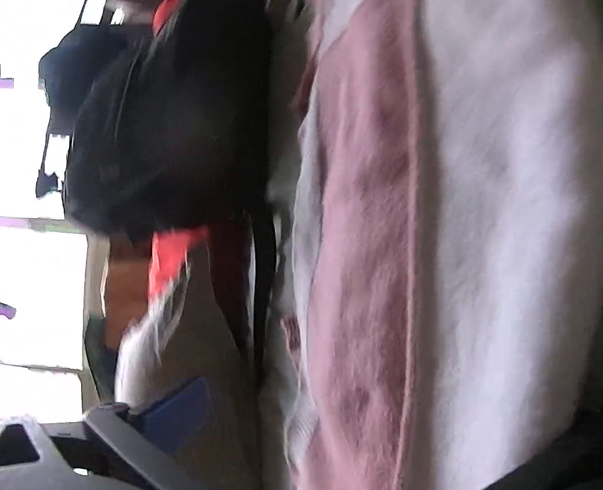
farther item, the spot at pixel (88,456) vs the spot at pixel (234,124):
spot at pixel (234,124)
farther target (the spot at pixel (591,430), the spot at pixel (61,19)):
spot at pixel (61,19)
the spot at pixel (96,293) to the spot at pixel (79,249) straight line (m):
0.28
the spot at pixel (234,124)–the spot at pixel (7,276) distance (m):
2.34
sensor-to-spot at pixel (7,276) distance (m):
2.19
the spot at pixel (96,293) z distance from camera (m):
2.31
